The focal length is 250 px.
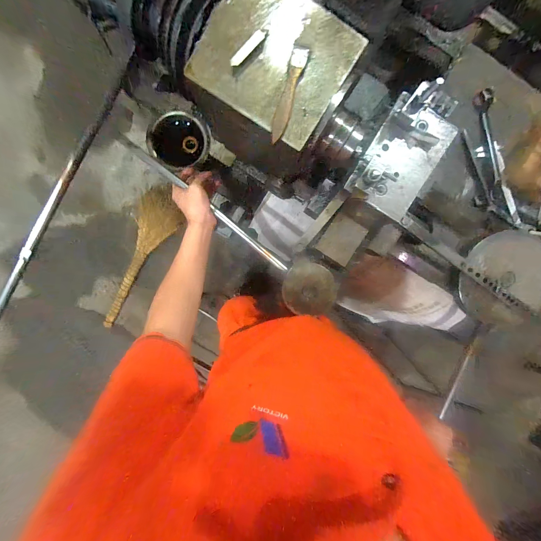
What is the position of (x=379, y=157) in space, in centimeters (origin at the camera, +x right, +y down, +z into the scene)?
(18.0, -18.7, 41.1)

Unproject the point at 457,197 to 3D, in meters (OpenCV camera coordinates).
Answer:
(0.467, -0.182, 0.620)

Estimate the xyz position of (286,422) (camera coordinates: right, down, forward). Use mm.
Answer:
(14, 130, 211)

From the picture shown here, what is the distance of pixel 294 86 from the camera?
299 mm

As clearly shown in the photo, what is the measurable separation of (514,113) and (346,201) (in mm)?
553

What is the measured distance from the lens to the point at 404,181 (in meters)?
0.42

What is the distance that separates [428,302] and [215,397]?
58.2 centimetres

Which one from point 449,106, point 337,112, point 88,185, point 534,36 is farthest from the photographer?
point 88,185

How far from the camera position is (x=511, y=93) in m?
0.60

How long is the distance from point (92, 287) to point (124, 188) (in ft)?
1.90

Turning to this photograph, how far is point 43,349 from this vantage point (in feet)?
3.56

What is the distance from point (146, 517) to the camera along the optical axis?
14.3 cm

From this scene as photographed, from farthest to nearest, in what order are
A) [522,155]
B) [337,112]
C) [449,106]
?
1. [522,155]
2. [449,106]
3. [337,112]

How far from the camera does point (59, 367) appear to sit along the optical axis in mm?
1193

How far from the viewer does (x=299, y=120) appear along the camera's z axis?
0.31 metres

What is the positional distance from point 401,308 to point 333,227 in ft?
1.20

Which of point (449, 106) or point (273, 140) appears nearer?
point (273, 140)

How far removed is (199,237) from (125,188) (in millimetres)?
1177

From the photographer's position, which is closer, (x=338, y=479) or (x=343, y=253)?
(x=338, y=479)

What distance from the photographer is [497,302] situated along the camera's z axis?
48.8cm

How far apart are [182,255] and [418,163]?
42.2cm

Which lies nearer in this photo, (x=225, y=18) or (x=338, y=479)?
(x=338, y=479)

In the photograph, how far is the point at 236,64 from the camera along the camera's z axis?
11.73 inches
